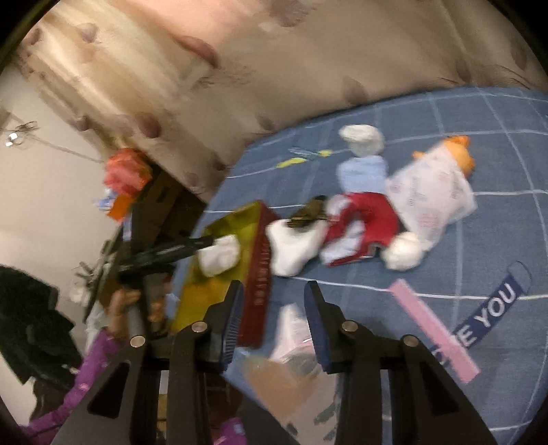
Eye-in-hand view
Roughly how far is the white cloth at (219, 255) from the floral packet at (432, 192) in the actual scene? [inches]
12.1in
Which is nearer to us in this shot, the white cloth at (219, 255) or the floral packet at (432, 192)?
The floral packet
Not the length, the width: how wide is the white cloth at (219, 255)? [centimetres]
5.0cm
